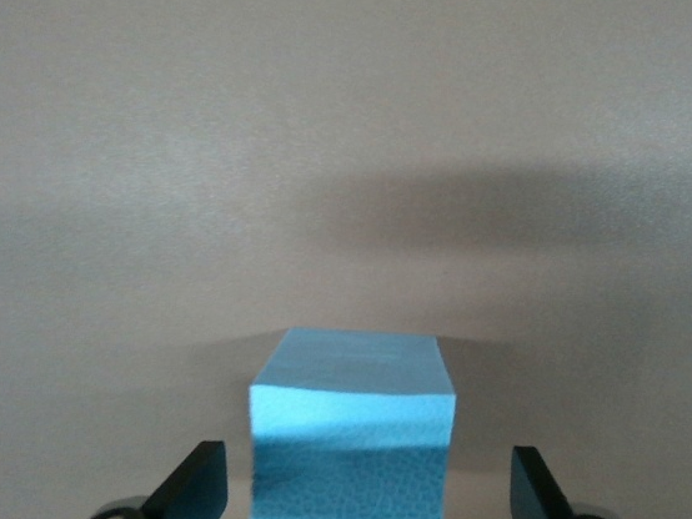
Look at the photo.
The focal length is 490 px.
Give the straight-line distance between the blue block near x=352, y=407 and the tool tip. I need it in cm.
4.4 cm from the fingertips.
